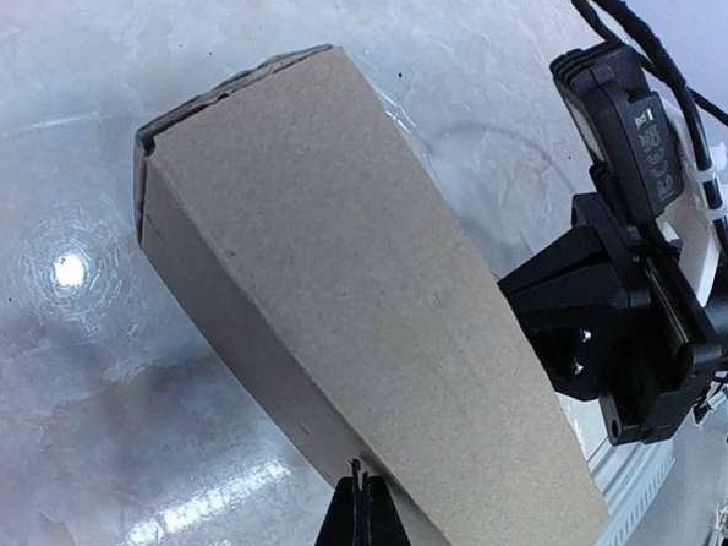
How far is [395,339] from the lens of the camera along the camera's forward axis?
0.087m

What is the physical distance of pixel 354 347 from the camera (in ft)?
0.273

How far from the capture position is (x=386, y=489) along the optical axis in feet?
0.276

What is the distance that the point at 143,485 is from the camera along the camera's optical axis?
0.436 ft

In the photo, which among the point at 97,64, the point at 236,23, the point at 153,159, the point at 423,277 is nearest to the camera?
the point at 153,159

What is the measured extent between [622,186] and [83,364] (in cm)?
18.6

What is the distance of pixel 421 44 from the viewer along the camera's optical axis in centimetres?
23.9

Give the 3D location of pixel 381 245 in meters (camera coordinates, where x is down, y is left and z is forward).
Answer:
(-0.006, -0.003, 0.087)

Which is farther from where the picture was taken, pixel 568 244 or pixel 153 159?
pixel 568 244

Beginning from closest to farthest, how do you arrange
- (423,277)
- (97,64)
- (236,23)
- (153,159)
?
1. (153,159)
2. (423,277)
3. (97,64)
4. (236,23)

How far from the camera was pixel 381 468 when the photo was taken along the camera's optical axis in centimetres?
8.6

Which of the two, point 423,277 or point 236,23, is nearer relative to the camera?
point 423,277

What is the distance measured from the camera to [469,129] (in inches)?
9.74

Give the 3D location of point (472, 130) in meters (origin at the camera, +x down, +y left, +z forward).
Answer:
(-0.087, -0.067, 0.249)

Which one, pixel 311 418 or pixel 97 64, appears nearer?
pixel 311 418

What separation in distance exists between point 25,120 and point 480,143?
239mm

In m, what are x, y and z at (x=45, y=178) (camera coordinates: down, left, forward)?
(-0.036, 0.119, 0.129)

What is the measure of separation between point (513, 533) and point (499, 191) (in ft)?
0.660

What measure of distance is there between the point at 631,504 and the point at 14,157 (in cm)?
49.4

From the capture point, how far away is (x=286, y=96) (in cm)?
8.1

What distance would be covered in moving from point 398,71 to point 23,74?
0.190 meters

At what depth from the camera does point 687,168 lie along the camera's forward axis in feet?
0.331

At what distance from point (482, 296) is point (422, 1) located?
24.1 cm
